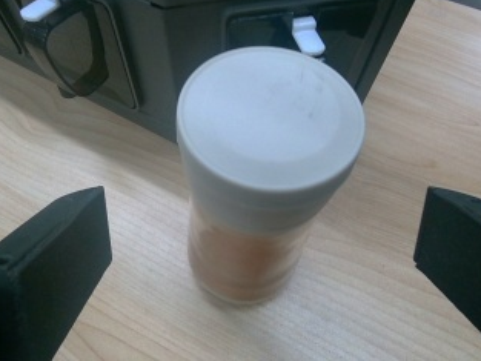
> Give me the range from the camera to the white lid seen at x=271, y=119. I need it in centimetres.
9.1 centimetres
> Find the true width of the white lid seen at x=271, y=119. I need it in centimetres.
4.8 centimetres
